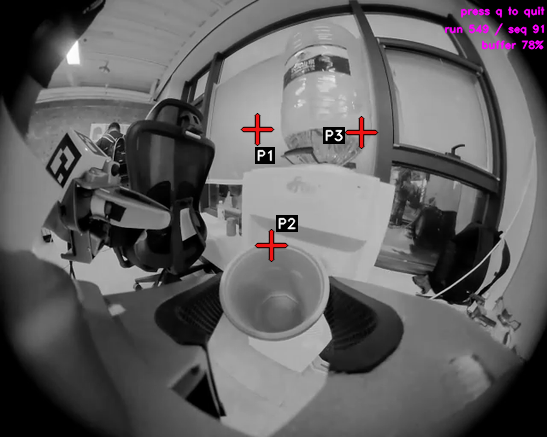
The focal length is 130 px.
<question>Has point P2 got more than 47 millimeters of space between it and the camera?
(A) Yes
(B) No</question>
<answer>A</answer>
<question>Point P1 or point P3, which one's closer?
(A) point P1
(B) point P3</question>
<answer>B</answer>
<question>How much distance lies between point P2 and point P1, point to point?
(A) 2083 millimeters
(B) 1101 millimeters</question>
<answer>B</answer>
